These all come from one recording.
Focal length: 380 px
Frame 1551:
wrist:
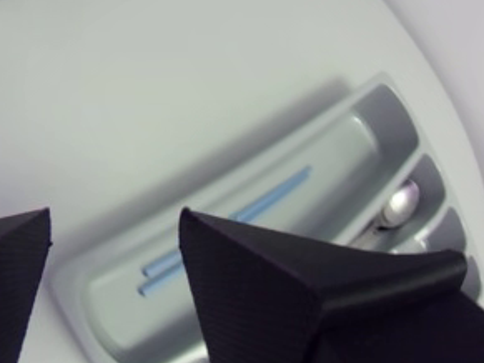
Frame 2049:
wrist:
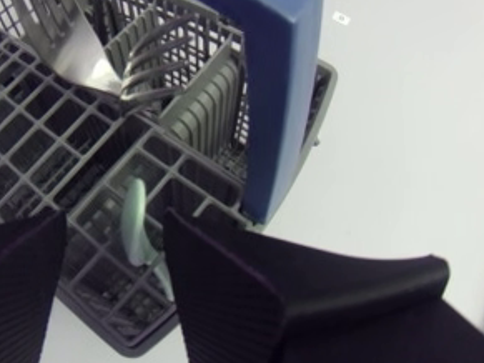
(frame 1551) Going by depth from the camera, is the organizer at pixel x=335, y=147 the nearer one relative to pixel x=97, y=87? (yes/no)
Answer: No.
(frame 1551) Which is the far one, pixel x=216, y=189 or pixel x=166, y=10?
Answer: Pixel x=166, y=10.
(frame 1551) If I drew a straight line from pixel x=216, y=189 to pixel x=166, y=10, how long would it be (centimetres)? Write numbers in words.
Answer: Nineteen centimetres.
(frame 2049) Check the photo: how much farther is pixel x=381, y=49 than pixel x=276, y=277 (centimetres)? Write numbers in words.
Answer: Twenty-nine centimetres.
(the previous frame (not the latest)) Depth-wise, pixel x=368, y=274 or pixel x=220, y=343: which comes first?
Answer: Pixel x=368, y=274.
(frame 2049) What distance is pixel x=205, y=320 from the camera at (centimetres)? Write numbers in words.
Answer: Eight centimetres.
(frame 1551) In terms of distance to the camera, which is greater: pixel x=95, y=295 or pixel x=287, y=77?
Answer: Pixel x=287, y=77.
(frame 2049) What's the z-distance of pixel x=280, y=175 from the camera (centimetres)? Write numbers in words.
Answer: Eleven centimetres.
